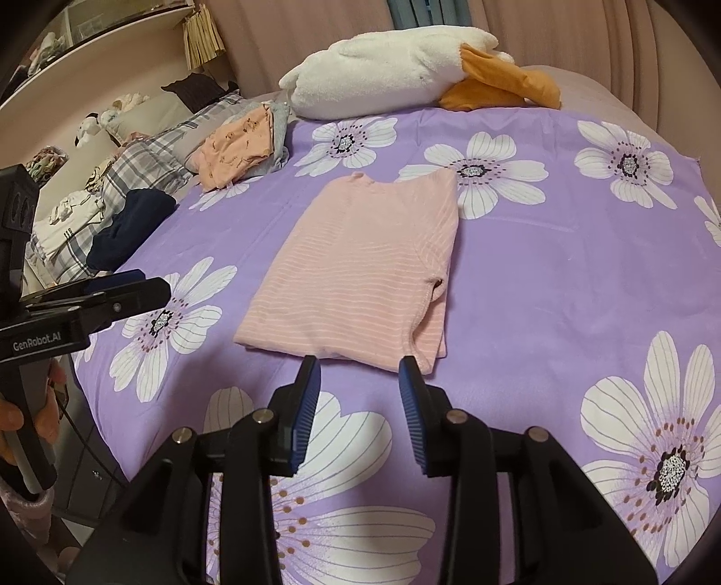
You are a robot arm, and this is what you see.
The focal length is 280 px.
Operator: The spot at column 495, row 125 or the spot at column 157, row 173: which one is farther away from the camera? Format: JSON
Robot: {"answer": "spot at column 157, row 173"}
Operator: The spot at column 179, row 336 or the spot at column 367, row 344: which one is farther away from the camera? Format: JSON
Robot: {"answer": "spot at column 179, row 336"}
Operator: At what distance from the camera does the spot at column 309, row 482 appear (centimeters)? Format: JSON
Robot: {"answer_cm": 16.0}
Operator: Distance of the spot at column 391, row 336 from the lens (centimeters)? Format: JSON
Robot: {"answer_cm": 19.8}
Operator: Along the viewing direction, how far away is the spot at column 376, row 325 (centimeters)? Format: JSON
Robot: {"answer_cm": 20.5}
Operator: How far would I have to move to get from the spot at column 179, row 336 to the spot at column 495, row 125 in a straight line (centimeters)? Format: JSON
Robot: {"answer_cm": 60.4}
